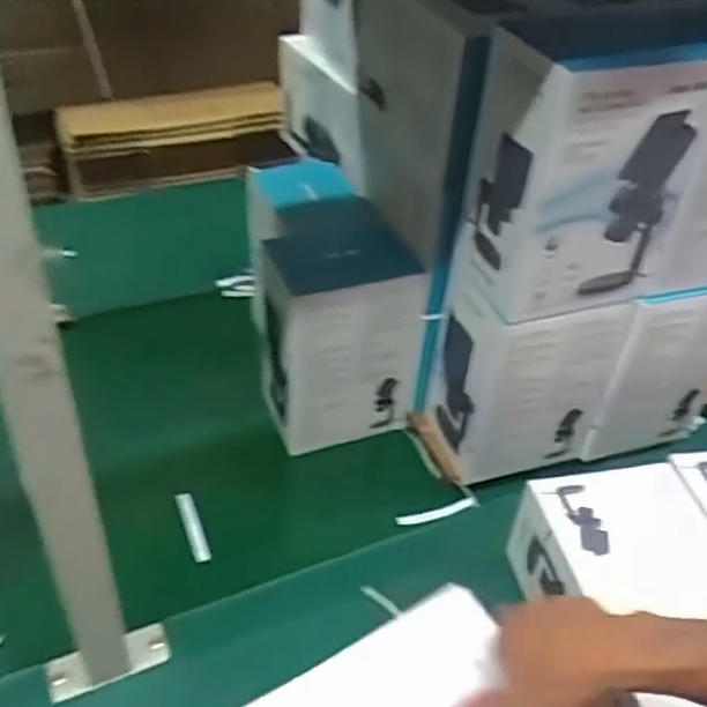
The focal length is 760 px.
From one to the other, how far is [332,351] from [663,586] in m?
0.38

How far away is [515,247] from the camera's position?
2.049ft

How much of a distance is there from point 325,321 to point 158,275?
2.327ft

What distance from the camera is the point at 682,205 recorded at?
626 millimetres

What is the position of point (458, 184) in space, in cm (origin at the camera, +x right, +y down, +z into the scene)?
(9.4, -15.2, 67.6)

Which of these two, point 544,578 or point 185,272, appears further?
point 185,272

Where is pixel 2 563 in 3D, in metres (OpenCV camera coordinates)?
(-0.342, 0.204, 0.736)

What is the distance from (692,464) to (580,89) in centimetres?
39.0

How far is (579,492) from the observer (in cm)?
69.2

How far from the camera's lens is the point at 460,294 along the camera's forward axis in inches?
29.88

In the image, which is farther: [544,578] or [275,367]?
[275,367]

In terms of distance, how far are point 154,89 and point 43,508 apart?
3.354ft

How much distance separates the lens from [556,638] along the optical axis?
0.48 m

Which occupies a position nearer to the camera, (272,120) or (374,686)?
(374,686)

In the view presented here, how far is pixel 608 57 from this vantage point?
0.52m

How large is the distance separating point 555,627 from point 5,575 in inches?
20.80

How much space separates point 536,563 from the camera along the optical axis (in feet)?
2.30

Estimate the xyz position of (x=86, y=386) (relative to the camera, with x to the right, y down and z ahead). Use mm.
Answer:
(-375, 46, 1058)

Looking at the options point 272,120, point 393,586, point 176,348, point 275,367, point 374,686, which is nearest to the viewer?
point 374,686

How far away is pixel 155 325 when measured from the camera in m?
1.07

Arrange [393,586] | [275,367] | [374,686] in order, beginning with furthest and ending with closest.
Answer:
[275,367] → [393,586] → [374,686]

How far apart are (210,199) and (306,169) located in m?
0.42

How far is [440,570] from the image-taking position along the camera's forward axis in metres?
0.78
